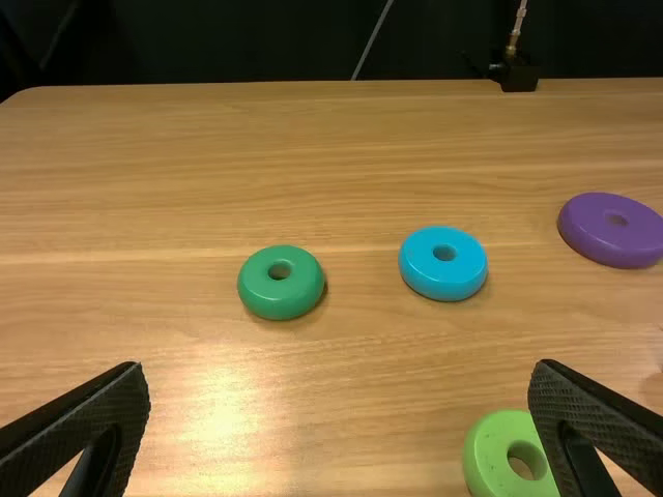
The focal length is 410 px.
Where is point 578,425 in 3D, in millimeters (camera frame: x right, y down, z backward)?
(41, 30, -67)

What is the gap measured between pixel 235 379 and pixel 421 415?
0.105 meters

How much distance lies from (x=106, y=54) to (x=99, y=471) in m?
0.658

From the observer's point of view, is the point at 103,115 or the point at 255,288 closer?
the point at 255,288

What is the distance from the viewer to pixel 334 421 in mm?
214

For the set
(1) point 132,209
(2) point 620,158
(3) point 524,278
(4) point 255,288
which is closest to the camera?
(4) point 255,288

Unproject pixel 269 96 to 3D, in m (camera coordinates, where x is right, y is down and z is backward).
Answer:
(-0.086, -0.197, -0.532)

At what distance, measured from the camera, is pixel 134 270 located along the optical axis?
0.971 feet

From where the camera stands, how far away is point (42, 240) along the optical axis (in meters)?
0.321

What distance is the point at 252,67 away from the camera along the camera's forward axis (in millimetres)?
593

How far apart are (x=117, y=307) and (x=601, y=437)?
281mm

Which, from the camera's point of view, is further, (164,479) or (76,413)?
(164,479)

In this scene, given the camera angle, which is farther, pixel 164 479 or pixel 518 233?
pixel 518 233

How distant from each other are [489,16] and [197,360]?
2.015ft

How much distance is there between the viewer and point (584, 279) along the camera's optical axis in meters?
0.291

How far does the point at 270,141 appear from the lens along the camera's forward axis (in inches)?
17.42

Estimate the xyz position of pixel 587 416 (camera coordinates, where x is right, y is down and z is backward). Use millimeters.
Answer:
(42, 28, -66)

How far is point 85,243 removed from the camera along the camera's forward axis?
31.8 cm

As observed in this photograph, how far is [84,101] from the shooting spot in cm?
52.1

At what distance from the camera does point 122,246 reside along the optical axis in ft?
1.035

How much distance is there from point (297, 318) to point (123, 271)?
0.137 meters

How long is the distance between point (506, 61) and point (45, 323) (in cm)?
58.9

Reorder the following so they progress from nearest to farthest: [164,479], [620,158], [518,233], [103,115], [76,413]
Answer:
1. [76,413]
2. [164,479]
3. [518,233]
4. [620,158]
5. [103,115]
